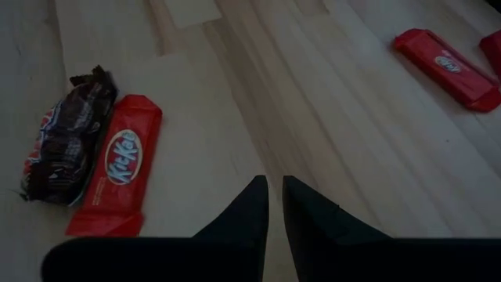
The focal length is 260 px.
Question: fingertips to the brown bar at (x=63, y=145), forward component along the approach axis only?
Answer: about 42mm

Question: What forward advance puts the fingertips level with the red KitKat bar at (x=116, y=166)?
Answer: about 43mm

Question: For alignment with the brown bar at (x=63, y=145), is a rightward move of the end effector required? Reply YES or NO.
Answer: NO

